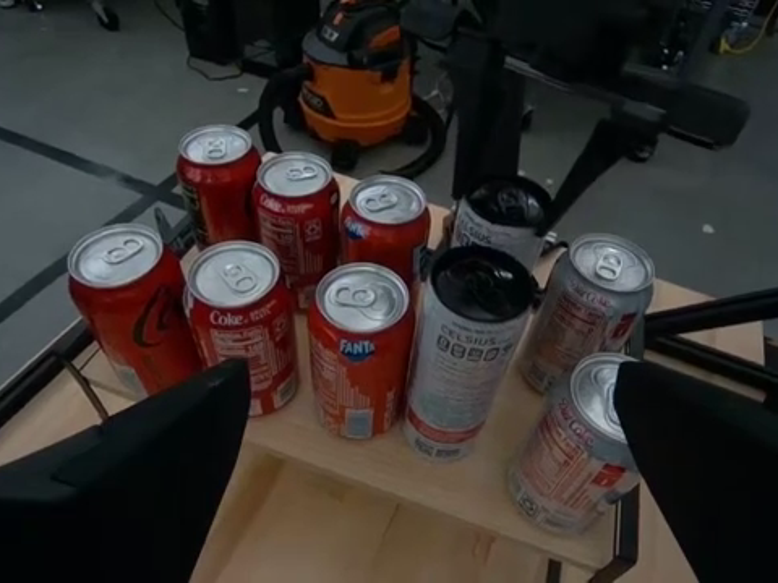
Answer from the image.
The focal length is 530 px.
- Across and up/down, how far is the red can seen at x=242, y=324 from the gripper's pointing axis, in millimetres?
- 97 millimetres left and 64 millimetres down
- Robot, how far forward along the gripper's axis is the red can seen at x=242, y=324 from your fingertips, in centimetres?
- approx. 18.4 centimetres
